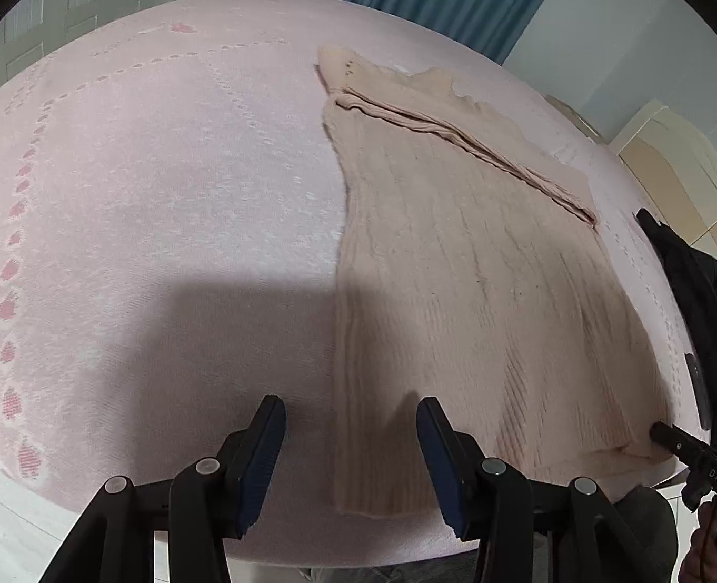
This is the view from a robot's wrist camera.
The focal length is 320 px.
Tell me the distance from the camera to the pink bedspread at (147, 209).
The pink bedspread at (147, 209) lies at roughly 13.9 cm from the camera.
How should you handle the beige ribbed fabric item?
Grip an edge gently; avoid stretching it.
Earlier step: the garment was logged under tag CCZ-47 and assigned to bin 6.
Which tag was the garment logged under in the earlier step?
The garment was logged under tag CCZ-47.
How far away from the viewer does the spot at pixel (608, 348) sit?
As far as I can tell, the spot at pixel (608, 348) is 20.6 cm from the camera.
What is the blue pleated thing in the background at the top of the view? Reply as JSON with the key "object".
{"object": "curtain"}
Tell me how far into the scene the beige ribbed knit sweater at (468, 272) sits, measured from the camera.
In this image, the depth of the beige ribbed knit sweater at (468, 272) is roughly 18.6 cm.
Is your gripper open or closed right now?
Your gripper is open.
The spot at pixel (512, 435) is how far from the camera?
In camera coordinates, the spot at pixel (512, 435) has a depth of 13.5 cm.
